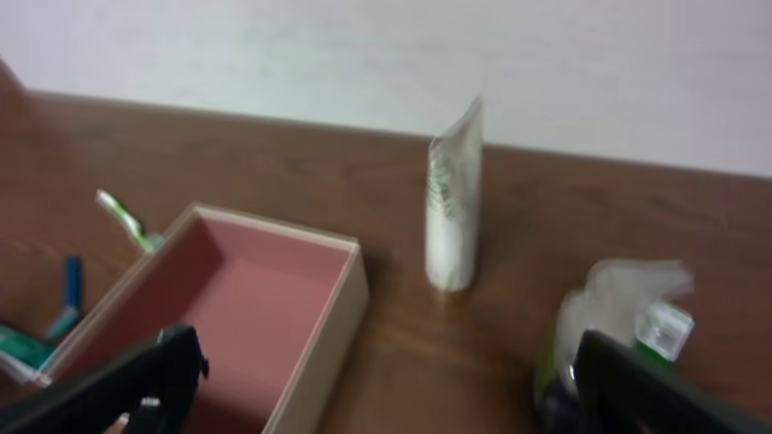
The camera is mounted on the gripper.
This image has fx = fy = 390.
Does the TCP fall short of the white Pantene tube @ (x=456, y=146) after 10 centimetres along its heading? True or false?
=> true
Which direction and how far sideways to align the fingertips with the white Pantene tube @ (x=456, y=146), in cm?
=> right 5.1
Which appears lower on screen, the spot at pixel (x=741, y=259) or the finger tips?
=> the finger tips
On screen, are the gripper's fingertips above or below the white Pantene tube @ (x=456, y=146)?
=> below
